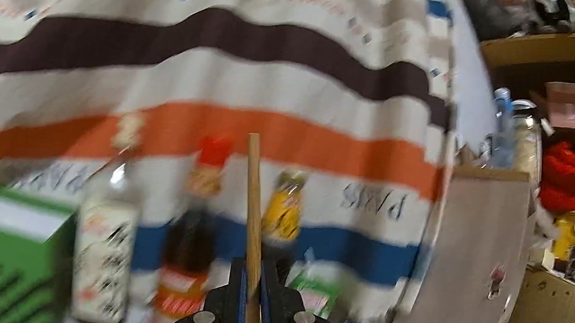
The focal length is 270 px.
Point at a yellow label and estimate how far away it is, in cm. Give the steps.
Pixel: (281, 220)
Opposite edges: (279, 239), (283, 190)
Apparent size = √((283 - 279)² + (239 - 190)²) = 49 px
Actual size ≈ 5.9 cm
Distance = focal length · actual size / apparent size = 270 · 5.9 / 49 = 32.5 cm
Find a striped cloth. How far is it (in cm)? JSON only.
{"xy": [300, 23], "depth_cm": 29.9}
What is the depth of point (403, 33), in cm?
32.0
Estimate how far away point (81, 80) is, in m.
0.246
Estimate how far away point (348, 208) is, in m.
0.402
